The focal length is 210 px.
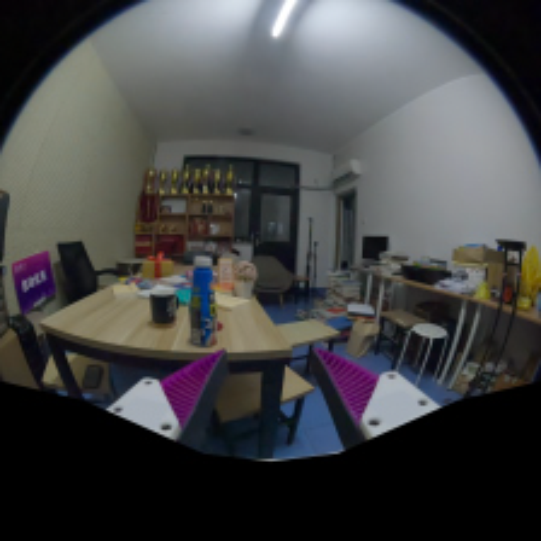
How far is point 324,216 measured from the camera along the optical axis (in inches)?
171.90

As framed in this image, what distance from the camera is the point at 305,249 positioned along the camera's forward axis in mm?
4356

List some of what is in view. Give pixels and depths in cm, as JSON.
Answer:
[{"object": "wooden table", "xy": [121, 332], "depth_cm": 45.4}]

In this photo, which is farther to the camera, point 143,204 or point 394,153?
point 143,204

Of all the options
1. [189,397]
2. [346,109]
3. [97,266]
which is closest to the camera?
[189,397]

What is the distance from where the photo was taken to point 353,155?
3317 millimetres

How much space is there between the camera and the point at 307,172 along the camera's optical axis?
4.134 m

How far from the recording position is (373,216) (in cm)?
294.0

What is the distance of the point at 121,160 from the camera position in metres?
2.194

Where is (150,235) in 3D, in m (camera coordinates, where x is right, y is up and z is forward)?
(-2.204, 0.617, 3.365)

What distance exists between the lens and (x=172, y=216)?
11.617 feet

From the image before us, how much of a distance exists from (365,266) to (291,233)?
1.826 metres

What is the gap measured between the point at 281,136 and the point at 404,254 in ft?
10.231

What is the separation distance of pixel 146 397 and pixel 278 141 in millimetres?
4503

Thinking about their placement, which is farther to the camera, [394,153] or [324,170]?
[324,170]

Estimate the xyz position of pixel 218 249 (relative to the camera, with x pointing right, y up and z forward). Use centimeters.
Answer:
(-97.8, 35.5, 378.5)

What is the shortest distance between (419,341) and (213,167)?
4315 mm

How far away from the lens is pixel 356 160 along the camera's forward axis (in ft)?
10.254
